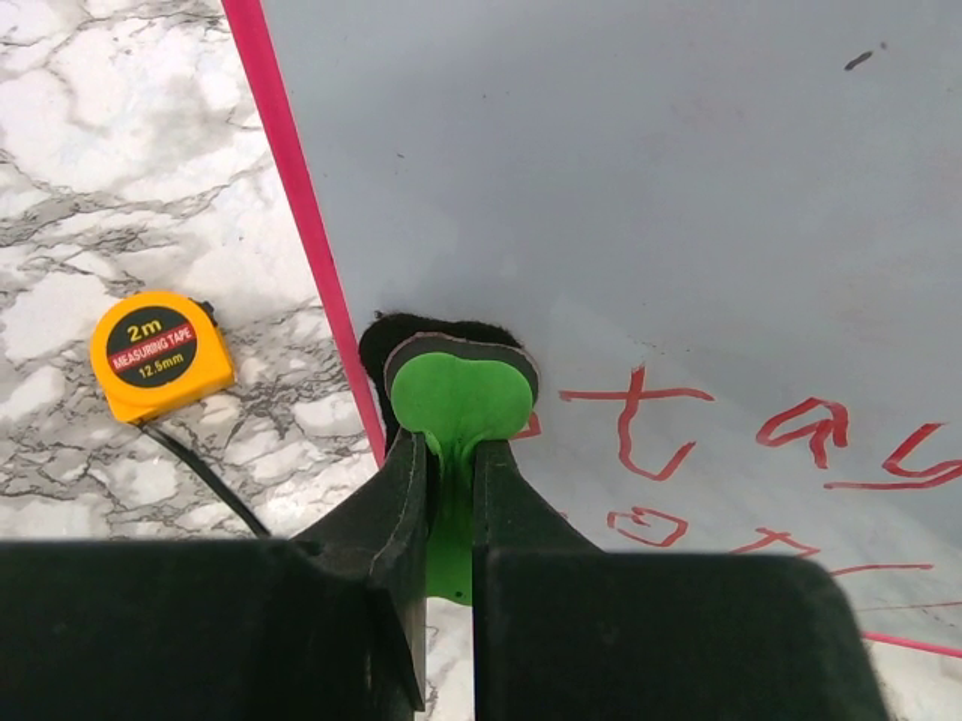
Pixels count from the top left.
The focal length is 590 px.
How wide should I open the fingers to get around the yellow tape measure? Reply in plain English.
The true width of the yellow tape measure is 5.7 centimetres.
Which is closer to the camera if you compare the whiteboard and the red lettering? Reply in plain English.
Weighing the whiteboard against the red lettering for camera distance, the nearer is the whiteboard.
Give me the range from the camera to the eraser. Reply in plain English.
The eraser lies at roughly 12.7 centimetres from the camera.
